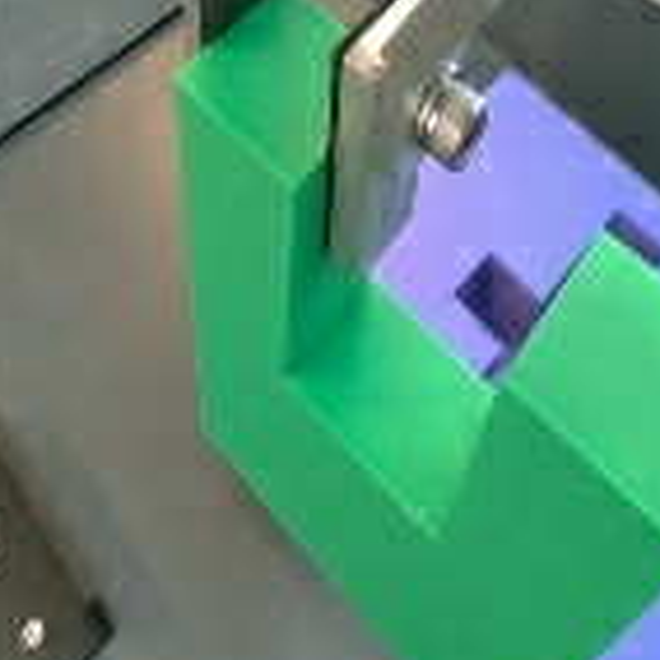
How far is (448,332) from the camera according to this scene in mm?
393

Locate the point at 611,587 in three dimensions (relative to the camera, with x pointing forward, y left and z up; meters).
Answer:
(0.117, -0.043, -0.030)

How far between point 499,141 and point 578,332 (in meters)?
0.35

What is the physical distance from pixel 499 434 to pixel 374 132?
41mm

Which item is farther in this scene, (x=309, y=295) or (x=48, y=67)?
(x=48, y=67)

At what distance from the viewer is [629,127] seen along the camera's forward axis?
513 mm

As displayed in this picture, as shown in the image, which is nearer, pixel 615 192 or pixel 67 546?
pixel 67 546

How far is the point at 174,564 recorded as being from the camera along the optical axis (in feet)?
1.25

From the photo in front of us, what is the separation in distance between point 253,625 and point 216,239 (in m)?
0.26

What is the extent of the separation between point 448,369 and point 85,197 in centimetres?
37.6

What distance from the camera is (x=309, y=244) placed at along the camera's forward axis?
0.457 feet

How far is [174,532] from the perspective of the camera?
39.0cm

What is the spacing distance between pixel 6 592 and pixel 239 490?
0.421 feet

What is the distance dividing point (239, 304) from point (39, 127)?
16.06 inches

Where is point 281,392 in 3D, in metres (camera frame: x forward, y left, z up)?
(0.165, 0.011, -0.011)

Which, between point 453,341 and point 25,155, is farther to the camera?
point 25,155

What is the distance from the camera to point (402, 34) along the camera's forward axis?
0.370 ft

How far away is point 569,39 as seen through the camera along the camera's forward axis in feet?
1.70

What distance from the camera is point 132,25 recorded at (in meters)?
0.54

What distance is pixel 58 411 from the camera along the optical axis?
1.355 feet

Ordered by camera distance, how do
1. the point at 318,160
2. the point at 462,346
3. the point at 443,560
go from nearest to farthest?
the point at 318,160 < the point at 443,560 < the point at 462,346

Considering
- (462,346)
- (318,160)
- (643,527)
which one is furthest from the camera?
(462,346)

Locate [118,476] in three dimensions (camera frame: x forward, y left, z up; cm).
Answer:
(40.0, 12.0, -6.2)
